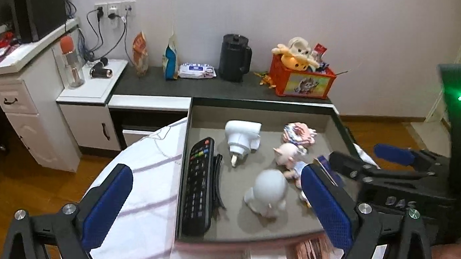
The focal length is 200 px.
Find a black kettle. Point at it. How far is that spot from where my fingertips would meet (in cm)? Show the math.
Where the fingertips would meet: pixel (214, 159), depth ~ 13.1 cm
Black kettle: pixel (235, 55), depth ~ 96.8 cm
Ahead = object depth - fingertip depth = 96.8 - 13.1 = 83.7 cm
Right of the fingertips ~ 9.9 cm
Down from the fingertips ~ -28.2 cm
Straight-line distance = sqrt(ahead**2 + right**2 + down**2) = sqrt(83.7**2 + 9.9**2 + (-28.2)**2) = 88.9 cm
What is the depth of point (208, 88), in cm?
101.1
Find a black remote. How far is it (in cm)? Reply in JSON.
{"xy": [200, 168], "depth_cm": 26.8}
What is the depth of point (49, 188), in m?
0.83
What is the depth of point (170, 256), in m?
0.19
